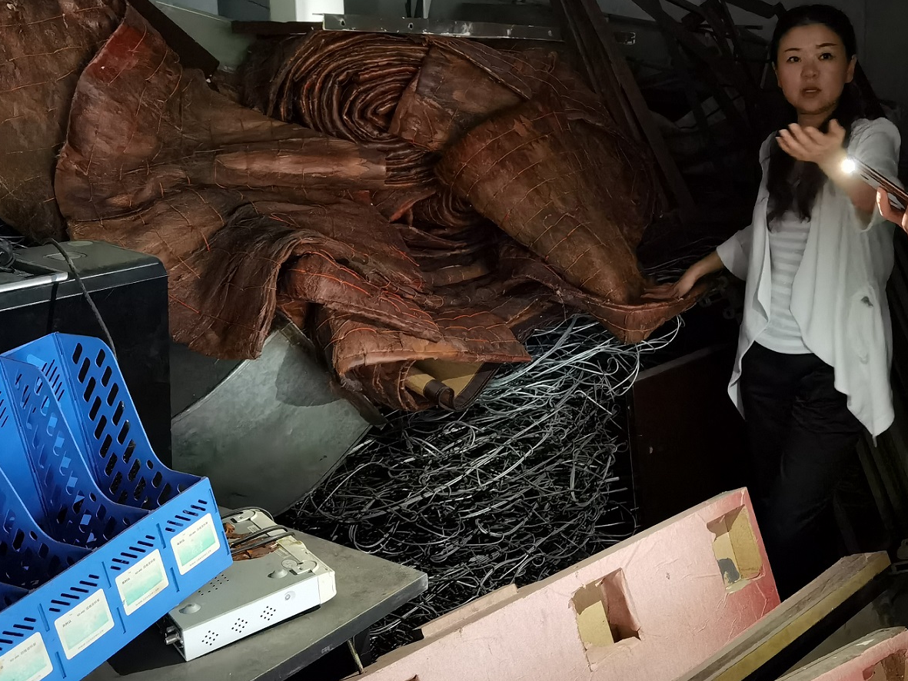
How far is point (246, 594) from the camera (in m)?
1.360
